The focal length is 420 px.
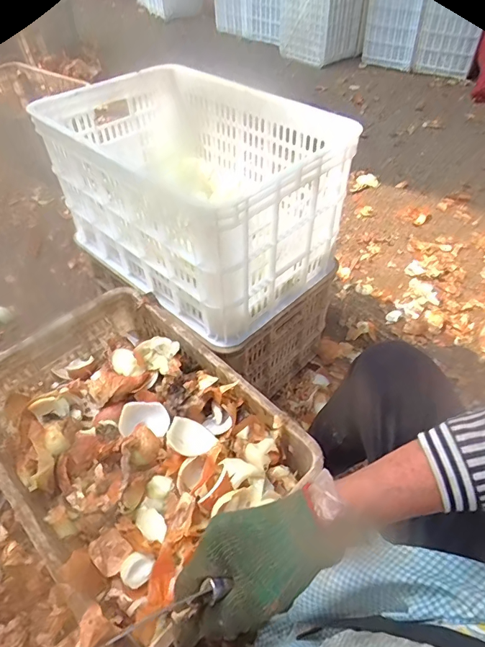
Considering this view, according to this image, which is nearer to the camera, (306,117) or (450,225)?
(306,117)

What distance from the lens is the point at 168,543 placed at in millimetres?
535

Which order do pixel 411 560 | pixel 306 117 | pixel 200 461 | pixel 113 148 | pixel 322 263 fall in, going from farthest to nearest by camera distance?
1. pixel 113 148
2. pixel 322 263
3. pixel 306 117
4. pixel 200 461
5. pixel 411 560

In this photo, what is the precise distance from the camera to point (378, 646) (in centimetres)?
36.7

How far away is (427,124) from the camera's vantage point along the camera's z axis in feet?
4.737

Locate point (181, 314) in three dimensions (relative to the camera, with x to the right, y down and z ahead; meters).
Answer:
(-0.117, -0.017, 0.800)

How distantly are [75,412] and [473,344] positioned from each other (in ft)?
2.964

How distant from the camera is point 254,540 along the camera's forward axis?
29.3 cm

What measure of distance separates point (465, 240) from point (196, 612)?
1.193 meters

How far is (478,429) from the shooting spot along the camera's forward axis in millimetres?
313

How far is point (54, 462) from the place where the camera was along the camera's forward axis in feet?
2.069

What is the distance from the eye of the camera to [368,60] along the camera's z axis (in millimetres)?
1898

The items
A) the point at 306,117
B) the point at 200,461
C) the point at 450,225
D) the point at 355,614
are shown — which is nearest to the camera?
the point at 355,614

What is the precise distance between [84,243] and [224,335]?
18.11 inches

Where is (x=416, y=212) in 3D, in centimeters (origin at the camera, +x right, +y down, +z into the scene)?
(53.8, -34.3, 128.0)

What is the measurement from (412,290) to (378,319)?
135 millimetres

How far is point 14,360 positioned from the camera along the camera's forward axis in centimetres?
74.9

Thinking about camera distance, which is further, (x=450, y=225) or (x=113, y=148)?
(x=450, y=225)

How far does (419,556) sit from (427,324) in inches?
28.19

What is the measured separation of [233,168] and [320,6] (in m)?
1.821

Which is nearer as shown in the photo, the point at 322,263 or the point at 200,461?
the point at 200,461

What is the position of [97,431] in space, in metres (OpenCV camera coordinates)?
(-0.221, 0.165, 0.632)

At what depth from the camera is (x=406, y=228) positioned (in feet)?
4.186
